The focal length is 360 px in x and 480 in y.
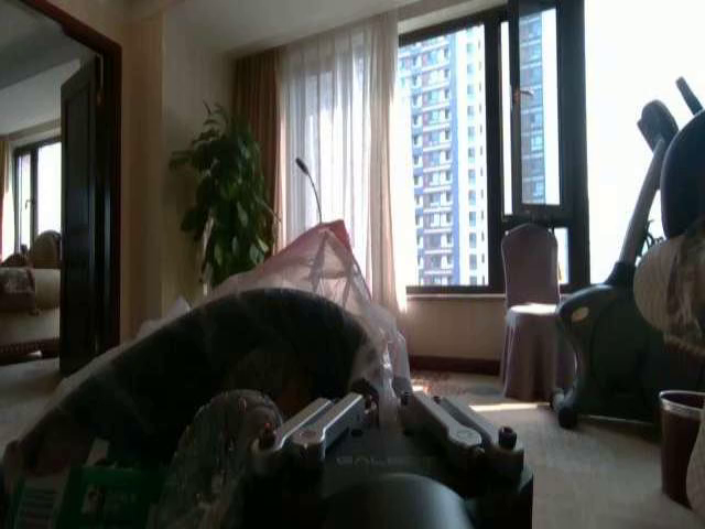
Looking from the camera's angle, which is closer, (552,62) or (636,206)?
(636,206)

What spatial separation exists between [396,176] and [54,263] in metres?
3.85

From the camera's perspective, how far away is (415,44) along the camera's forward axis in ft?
10.69

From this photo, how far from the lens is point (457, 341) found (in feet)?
9.60

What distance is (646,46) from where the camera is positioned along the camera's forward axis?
2607 mm

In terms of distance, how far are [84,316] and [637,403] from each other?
3.85 m

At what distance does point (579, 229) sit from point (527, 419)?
55.98 inches

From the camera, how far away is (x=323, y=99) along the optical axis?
342.2cm

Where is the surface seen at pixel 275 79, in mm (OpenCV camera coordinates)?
(-779, -1422, 3531)

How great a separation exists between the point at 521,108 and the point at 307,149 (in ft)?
6.17

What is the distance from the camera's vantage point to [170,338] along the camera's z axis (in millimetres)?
217

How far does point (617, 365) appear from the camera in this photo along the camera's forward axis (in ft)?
5.94

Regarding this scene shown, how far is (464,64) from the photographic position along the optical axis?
3098 mm

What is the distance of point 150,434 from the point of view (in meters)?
0.21

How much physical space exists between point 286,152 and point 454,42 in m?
1.72

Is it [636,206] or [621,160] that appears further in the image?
[621,160]

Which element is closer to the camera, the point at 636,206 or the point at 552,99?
the point at 636,206

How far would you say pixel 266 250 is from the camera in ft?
9.47

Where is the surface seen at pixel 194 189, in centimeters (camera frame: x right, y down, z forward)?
(-141.5, -54.9, 315.7)

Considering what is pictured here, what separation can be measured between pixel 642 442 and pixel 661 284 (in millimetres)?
1000

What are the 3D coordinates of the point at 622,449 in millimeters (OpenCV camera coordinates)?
(1167, 578, 1544)
